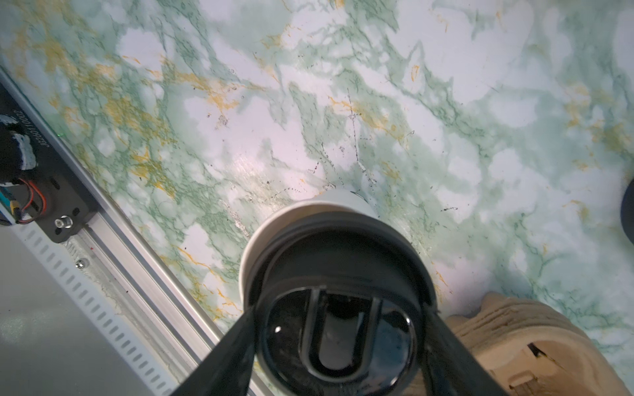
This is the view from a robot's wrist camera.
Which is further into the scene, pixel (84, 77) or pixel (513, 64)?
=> Pixel (84, 77).
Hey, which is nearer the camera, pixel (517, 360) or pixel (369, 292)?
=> Pixel (369, 292).
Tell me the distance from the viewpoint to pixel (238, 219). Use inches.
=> 9.0 inches.
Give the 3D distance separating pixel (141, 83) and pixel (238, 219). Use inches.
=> 6.1 inches.
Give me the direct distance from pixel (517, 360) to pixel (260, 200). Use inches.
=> 10.4 inches.
